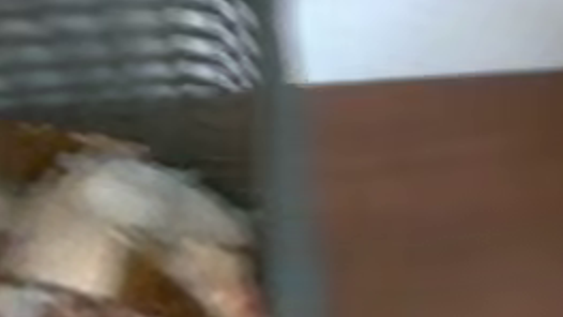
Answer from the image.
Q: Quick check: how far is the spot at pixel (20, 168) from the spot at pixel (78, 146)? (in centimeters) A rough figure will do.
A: 4 centimeters
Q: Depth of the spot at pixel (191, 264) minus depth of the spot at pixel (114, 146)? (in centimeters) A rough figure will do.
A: -10 centimeters
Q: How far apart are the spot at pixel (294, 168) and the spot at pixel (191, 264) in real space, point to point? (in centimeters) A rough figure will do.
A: 16 centimeters
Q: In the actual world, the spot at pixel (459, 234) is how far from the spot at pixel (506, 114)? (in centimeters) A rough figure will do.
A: 14 centimeters
